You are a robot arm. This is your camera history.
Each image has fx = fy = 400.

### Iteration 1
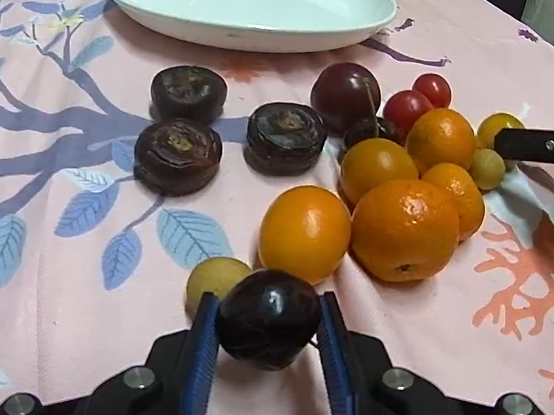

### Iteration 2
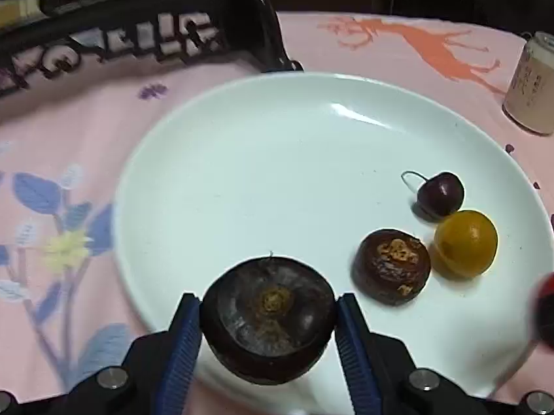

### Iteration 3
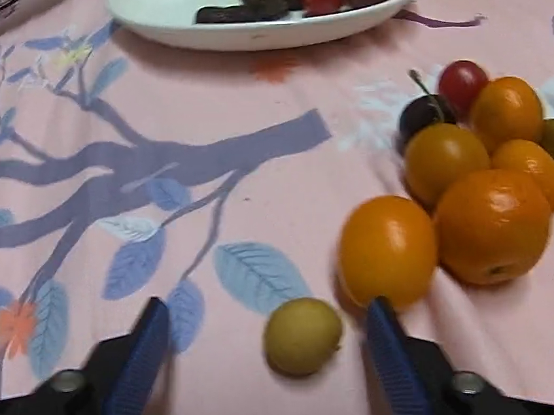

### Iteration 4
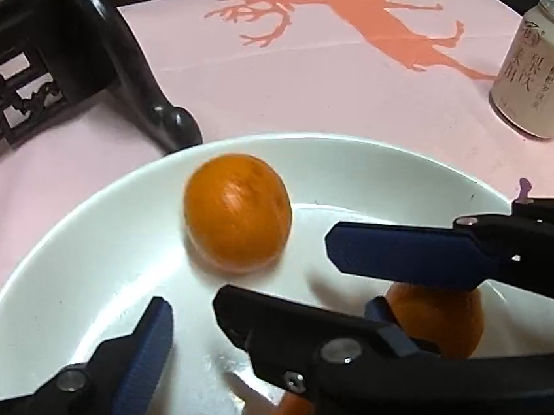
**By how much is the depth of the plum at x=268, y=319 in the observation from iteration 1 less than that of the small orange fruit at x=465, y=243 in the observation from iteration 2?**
3.5 inches.

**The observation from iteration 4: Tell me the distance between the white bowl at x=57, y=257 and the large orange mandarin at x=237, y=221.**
2.7 inches.

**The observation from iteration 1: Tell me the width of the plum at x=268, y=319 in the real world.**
1.1 inches.

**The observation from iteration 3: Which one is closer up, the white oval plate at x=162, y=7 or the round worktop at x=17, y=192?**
The round worktop.

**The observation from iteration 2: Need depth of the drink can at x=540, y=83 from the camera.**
11.9 inches.

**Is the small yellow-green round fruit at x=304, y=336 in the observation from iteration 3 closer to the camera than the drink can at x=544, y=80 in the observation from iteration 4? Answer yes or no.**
Yes.

